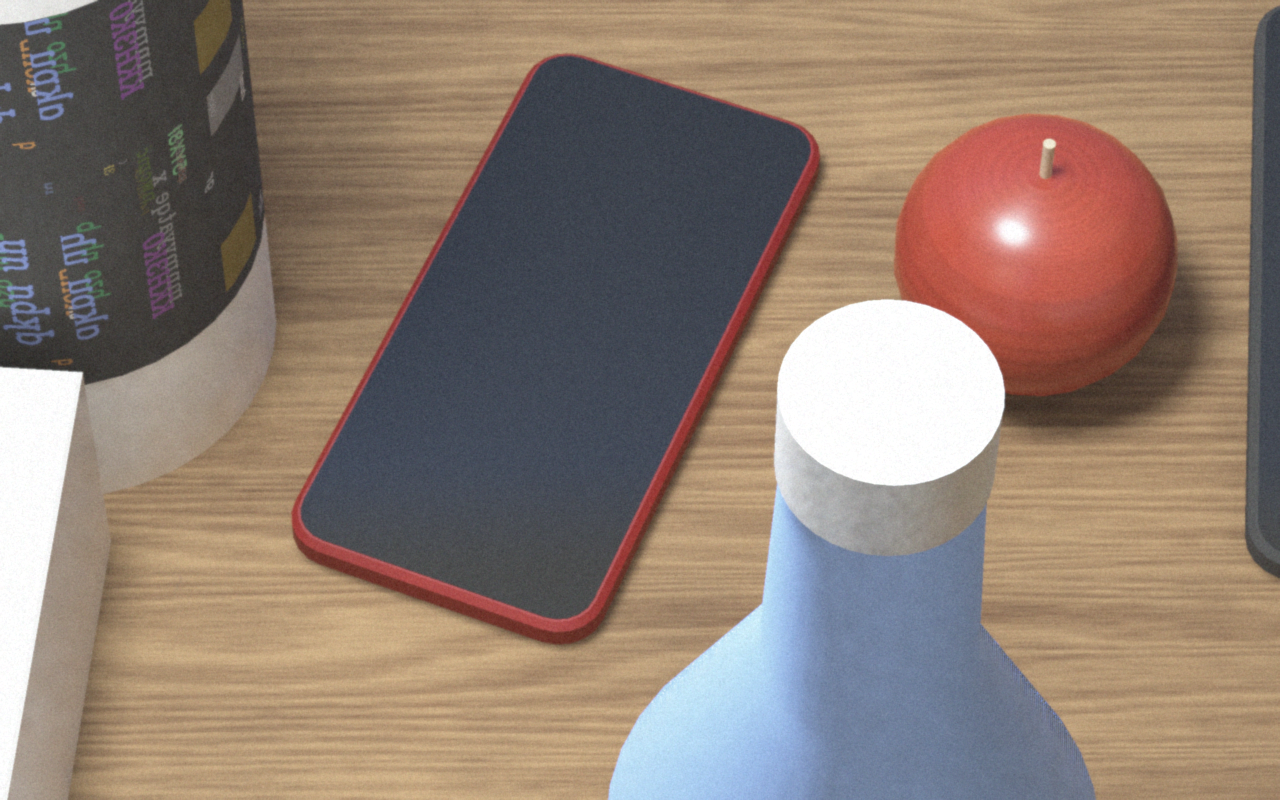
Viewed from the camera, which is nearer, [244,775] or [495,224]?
[244,775]

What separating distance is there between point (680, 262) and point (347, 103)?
9.1 centimetres

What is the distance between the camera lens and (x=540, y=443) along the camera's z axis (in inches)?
36.96

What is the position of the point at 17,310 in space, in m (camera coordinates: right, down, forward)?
(-0.124, -0.018, 0.886)

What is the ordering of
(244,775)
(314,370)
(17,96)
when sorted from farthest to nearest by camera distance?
1. (314,370)
2. (244,775)
3. (17,96)

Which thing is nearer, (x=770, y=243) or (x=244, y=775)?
(x=244, y=775)

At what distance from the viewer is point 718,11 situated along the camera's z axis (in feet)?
3.342

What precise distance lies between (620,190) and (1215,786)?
0.190 metres

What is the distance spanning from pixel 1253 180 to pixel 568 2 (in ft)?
0.534

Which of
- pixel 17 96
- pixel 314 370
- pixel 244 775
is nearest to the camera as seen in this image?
pixel 17 96

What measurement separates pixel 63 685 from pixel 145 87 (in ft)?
0.408

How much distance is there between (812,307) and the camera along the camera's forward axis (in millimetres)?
970

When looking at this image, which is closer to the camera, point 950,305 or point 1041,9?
point 950,305

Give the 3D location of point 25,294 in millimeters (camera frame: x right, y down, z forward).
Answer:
(-122, -21, 881)

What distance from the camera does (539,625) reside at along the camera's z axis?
2.999 ft

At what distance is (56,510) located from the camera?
0.863 meters

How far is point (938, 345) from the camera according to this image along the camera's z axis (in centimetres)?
59.2

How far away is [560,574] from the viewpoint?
920 millimetres

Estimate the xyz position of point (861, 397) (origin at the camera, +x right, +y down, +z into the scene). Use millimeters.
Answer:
(29, 0, 587)

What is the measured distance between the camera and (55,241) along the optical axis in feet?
2.848

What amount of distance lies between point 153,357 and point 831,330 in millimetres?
340

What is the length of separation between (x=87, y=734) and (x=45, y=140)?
134 mm

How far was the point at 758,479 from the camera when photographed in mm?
944
